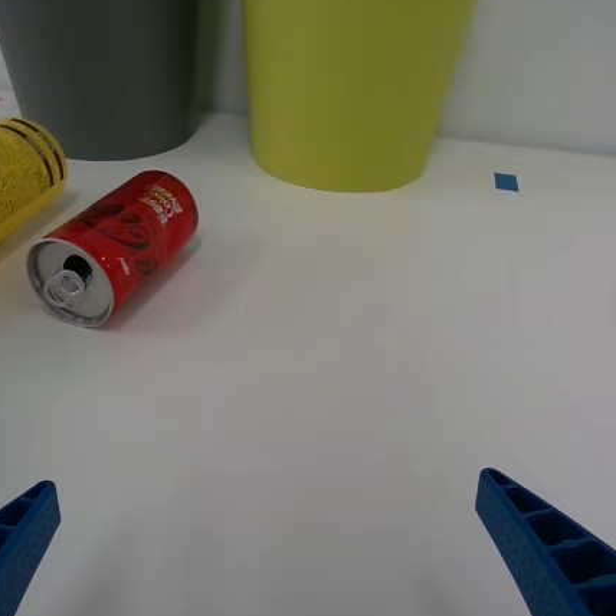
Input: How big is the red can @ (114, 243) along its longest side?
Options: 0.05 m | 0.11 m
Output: 0.11 m
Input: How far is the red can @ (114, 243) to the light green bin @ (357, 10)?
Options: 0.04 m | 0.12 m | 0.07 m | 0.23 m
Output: 0.23 m
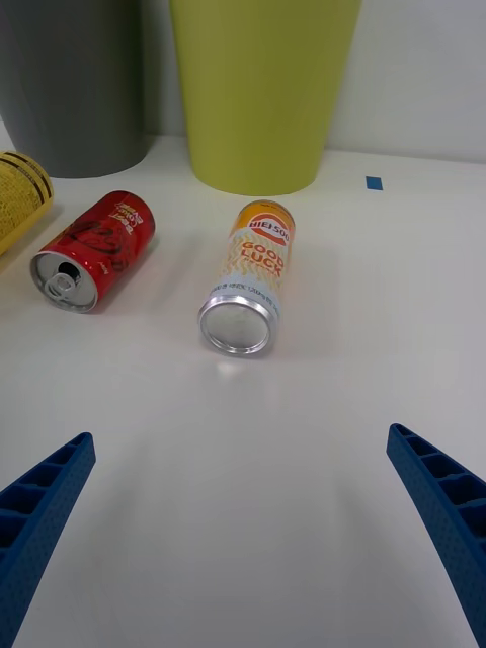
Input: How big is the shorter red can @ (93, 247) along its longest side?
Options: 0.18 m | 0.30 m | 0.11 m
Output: 0.11 m
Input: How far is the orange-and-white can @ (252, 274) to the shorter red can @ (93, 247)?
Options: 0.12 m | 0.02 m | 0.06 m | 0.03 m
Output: 0.12 m
